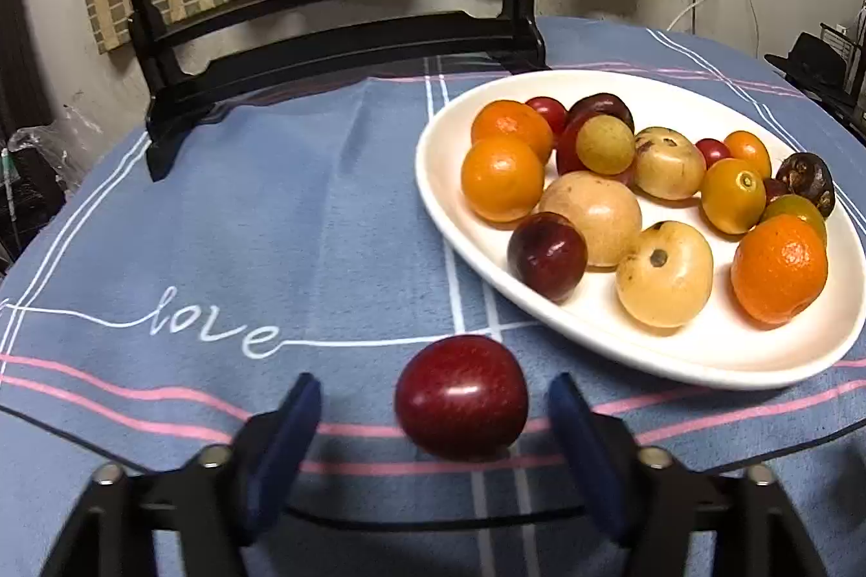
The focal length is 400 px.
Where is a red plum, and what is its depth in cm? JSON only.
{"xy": [461, 394], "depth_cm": 10.1}
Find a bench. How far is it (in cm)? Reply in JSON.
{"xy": [240, 226], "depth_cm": 20.1}
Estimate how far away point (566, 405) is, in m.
0.100
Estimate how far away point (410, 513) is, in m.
0.107
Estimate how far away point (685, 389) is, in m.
0.123
